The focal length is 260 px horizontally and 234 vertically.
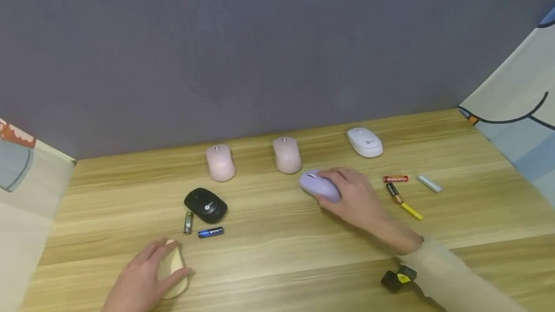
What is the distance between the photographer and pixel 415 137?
66.3 cm

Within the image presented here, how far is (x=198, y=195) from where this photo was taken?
1.738 ft

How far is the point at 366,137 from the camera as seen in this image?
0.62 m

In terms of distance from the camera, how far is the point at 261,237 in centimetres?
49.3

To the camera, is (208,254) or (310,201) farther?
(310,201)

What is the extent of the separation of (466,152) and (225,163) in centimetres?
55.4

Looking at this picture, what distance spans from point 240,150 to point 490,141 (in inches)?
23.47

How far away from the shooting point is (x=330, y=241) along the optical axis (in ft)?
1.59

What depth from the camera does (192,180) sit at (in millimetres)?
585

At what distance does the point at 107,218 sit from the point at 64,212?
103 millimetres

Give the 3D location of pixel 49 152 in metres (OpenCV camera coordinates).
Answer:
(-0.519, -0.007, 0.549)

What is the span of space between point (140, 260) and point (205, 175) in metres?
0.25

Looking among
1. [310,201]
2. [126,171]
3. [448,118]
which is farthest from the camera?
[448,118]

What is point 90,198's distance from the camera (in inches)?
21.19

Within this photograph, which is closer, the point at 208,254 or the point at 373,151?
the point at 208,254

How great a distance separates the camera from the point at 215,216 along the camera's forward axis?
0.51 meters

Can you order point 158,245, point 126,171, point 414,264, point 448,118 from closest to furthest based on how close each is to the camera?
point 414,264 < point 158,245 < point 126,171 < point 448,118

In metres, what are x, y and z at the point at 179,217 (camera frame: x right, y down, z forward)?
(-0.200, 0.140, 0.518)

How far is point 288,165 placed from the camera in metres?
0.59

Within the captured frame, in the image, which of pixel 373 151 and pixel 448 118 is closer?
pixel 373 151

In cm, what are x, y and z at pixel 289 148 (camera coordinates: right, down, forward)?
(2.8, -1.9, 60.3)

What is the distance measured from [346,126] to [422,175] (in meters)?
0.22

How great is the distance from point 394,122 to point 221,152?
1.507 feet
